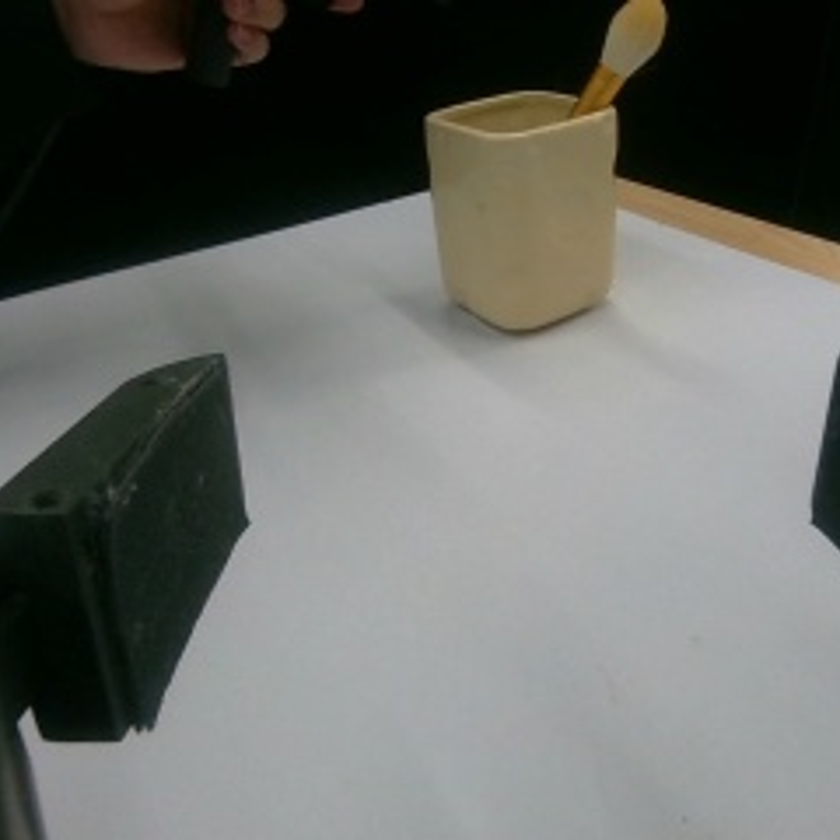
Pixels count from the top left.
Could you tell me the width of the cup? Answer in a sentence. That'd be about 9.7 centimetres.
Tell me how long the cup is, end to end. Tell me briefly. About 14.0 centimetres, I think.
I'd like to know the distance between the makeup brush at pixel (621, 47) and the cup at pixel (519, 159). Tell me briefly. About 7.5 centimetres apart.
